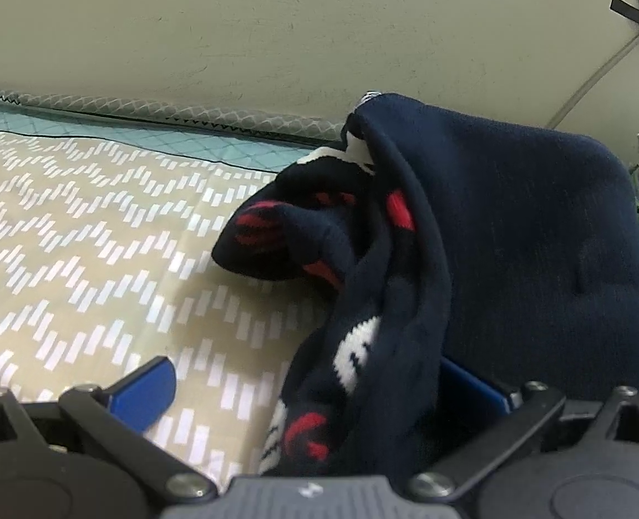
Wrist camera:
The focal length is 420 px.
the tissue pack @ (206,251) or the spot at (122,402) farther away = not in this picture
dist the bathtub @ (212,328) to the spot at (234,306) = can't see any bathtub
